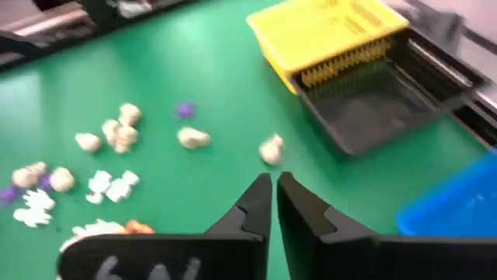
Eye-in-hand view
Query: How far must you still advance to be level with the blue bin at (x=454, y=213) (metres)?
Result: 0.083
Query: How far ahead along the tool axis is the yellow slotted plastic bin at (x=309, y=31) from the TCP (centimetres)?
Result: 31.5
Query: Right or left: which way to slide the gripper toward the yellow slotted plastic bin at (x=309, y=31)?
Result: right
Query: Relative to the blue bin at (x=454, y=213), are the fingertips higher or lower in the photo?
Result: higher
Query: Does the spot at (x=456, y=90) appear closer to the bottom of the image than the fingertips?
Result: no
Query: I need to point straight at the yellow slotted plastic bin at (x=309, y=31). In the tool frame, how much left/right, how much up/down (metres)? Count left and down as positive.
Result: [-0.076, -0.077]
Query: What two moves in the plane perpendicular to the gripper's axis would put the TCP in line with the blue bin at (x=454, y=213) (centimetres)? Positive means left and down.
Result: [-16.4, 7.8]
